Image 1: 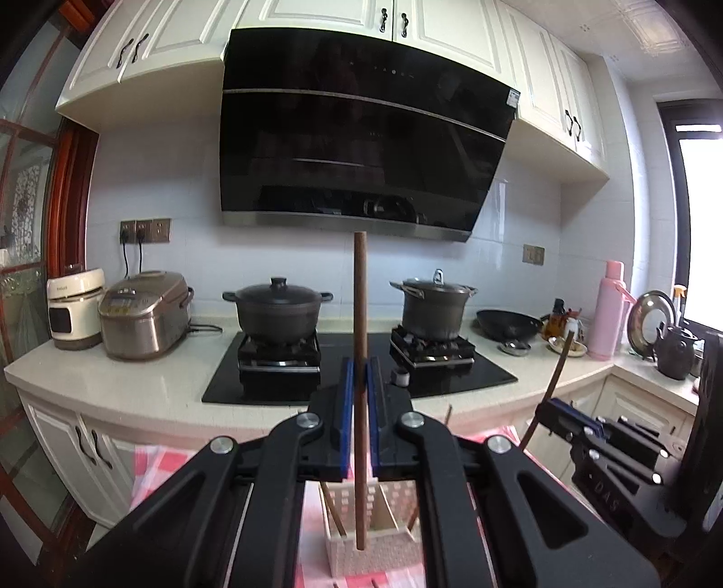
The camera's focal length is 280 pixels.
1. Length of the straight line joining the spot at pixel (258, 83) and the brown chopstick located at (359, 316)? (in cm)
About 76.9 centimeters.
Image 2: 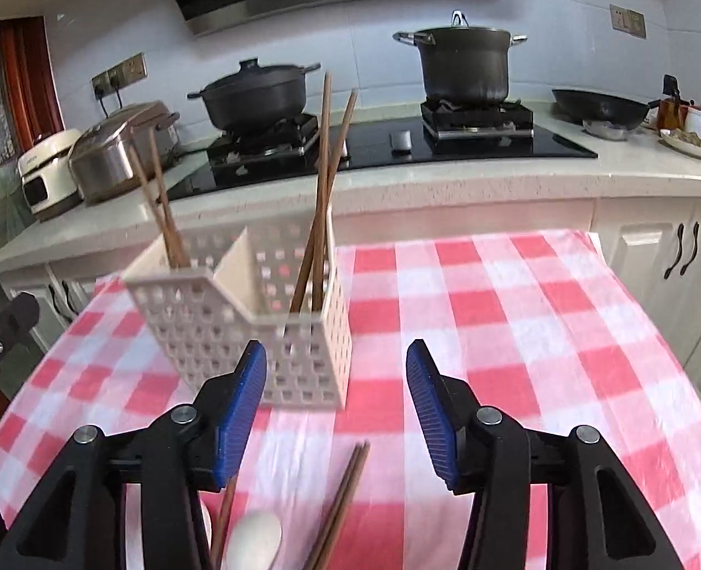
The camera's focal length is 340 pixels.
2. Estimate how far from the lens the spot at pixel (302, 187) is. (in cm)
About 46.9 centimeters.
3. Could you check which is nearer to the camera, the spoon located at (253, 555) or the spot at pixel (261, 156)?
The spoon located at (253, 555).
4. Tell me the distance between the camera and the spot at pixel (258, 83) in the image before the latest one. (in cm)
About 54.6 centimeters.
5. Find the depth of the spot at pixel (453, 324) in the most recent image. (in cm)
About 33.8 centimeters.
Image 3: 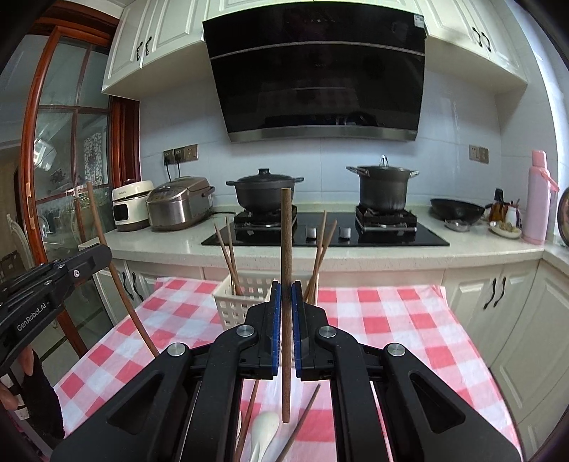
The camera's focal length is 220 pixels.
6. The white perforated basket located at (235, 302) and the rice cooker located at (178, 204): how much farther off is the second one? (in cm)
About 53.8 centimeters.
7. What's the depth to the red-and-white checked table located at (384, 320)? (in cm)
About 42.0 centimeters.
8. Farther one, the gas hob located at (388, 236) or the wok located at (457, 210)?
The wok.
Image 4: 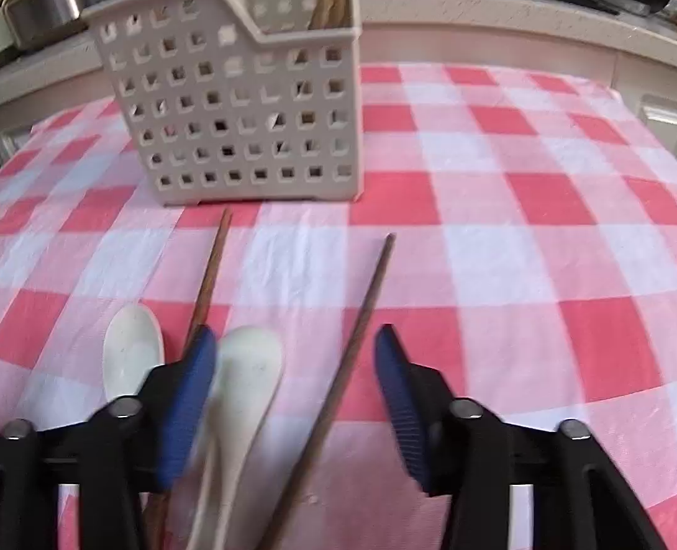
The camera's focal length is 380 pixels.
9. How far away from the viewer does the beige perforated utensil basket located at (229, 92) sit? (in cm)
About 18.2 centimeters.
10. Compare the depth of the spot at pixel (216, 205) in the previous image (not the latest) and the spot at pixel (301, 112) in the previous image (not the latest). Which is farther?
The spot at pixel (216, 205) in the previous image (not the latest).
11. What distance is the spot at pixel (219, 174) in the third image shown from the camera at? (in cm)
About 113.7 centimeters.
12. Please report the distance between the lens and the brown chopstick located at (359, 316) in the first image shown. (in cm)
About 12.1 centimeters.
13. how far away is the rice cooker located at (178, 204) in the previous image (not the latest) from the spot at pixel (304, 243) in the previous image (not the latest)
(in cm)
About 56.0 centimeters.
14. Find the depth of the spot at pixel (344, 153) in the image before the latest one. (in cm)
About 101.0 centimeters.
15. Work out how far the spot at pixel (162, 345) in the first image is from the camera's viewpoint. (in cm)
About 62.8 centimeters.
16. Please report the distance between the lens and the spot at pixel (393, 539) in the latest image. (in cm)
About 11.5 centimeters.
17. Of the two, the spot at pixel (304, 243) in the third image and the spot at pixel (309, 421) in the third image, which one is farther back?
The spot at pixel (304, 243) in the third image.
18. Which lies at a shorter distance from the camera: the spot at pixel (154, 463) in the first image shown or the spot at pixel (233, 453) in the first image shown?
The spot at pixel (233, 453) in the first image shown.
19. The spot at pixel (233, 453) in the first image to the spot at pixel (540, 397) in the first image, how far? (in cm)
About 79.0 centimeters.
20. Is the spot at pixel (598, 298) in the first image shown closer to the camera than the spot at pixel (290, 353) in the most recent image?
No.
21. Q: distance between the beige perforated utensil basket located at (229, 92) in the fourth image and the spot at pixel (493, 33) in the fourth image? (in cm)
About 37.1 centimeters.
